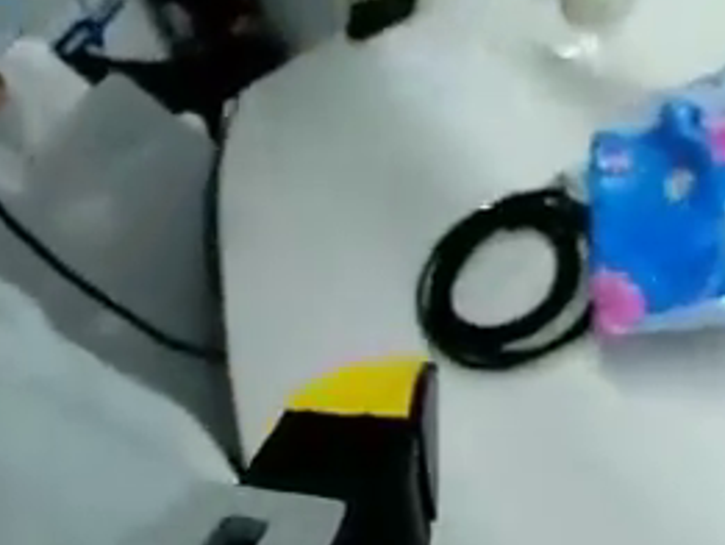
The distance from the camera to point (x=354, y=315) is 15 in.
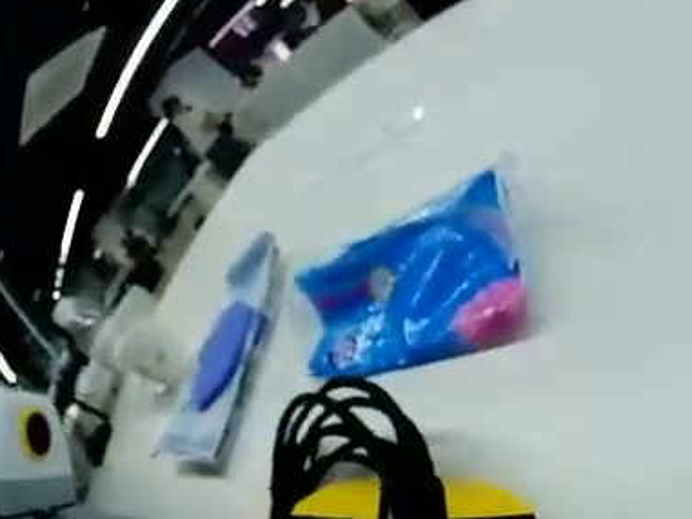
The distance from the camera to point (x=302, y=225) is 16 in.
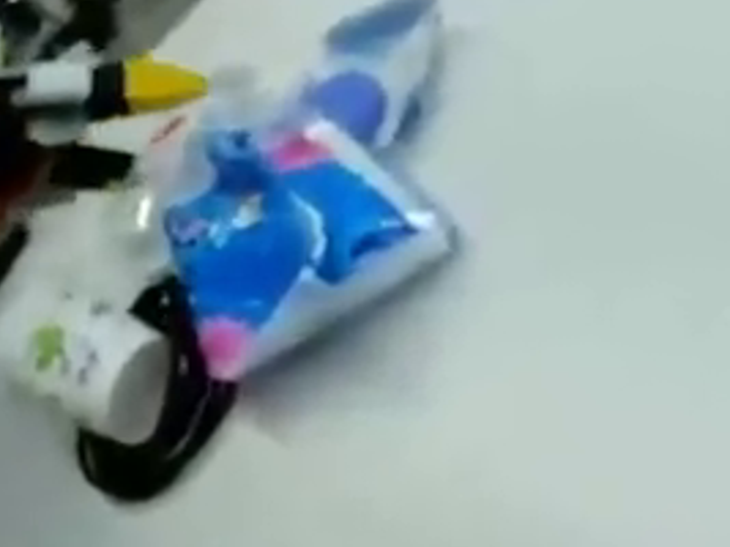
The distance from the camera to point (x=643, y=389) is 6 in.
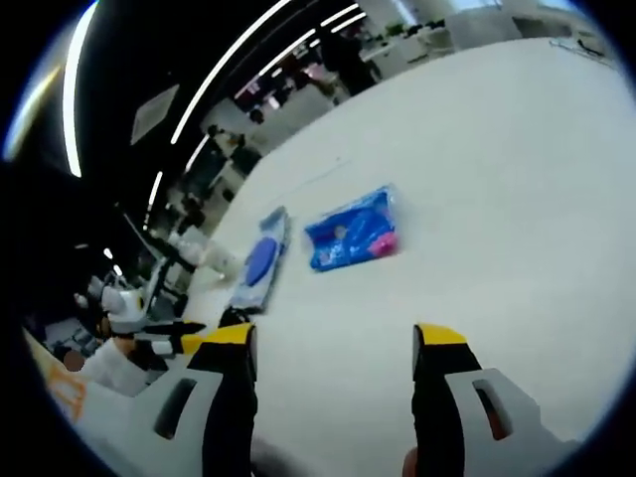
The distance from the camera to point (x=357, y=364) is 7 in.
